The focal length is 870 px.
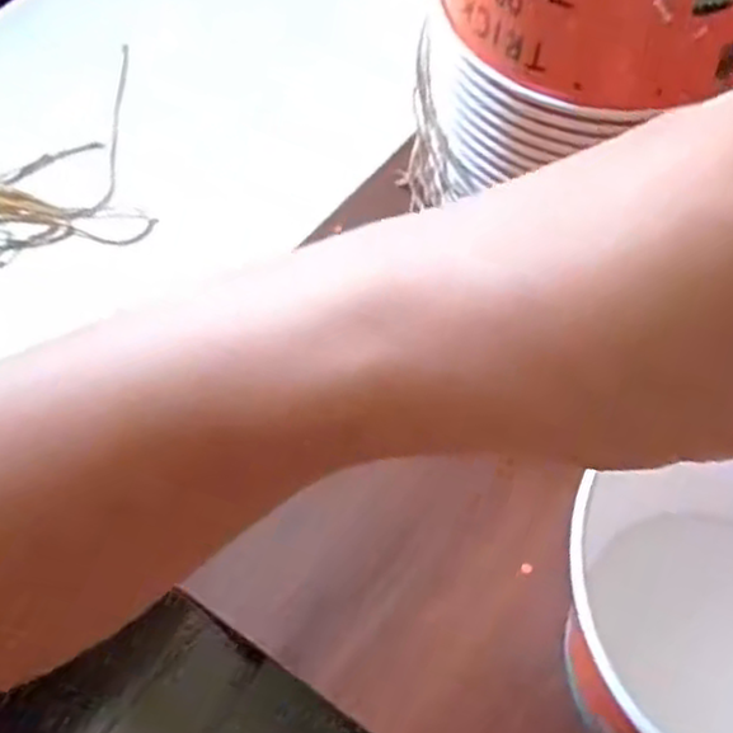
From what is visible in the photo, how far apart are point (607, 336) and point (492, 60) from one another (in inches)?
11.13

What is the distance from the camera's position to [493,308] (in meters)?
0.144

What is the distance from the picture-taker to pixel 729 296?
140 mm

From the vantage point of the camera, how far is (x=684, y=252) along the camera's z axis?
14.0 centimetres

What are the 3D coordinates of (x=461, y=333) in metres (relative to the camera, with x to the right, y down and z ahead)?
(0.017, -0.005, 0.146)

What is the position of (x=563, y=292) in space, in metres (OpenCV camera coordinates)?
(0.034, -0.012, 0.143)

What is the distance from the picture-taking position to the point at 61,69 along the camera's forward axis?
0.671 m

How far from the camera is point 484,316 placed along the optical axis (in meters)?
0.144

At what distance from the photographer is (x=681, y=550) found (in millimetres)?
395

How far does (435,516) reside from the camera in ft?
1.324

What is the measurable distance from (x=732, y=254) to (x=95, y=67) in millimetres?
643

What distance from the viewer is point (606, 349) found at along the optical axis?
144mm

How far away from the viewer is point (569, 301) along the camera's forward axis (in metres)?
0.143

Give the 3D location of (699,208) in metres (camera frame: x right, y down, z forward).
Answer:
(0.057, -0.026, 0.141)
